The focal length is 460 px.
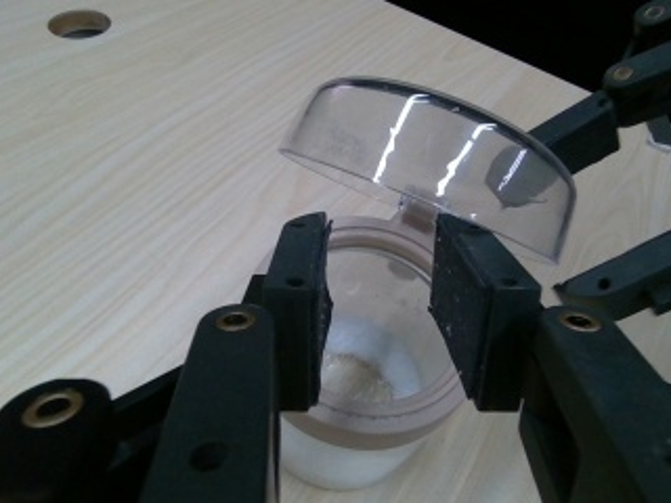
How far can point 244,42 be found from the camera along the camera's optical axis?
0.41 m

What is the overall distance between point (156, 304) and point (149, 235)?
0.05 meters

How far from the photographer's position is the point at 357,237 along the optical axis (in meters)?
0.17

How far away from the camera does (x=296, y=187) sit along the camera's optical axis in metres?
0.31

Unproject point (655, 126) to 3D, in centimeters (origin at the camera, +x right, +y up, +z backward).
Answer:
(28.6, 11.2, -39.6)

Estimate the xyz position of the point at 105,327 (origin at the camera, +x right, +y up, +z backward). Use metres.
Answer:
(-0.117, -0.039, -0.234)

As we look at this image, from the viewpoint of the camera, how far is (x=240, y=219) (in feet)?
0.94

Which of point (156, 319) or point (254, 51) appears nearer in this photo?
point (156, 319)

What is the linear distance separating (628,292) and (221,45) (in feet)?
1.27

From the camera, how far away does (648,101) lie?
13.3cm

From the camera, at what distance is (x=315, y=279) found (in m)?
0.08

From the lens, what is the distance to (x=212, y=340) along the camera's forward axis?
7.0 cm

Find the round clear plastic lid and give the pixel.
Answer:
[430,158]

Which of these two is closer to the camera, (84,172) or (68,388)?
(68,388)

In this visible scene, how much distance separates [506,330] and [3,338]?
9.60 inches

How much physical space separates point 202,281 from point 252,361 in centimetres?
20.0

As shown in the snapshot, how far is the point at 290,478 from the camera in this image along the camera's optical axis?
0.20 meters

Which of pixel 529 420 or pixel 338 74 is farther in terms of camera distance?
pixel 338 74
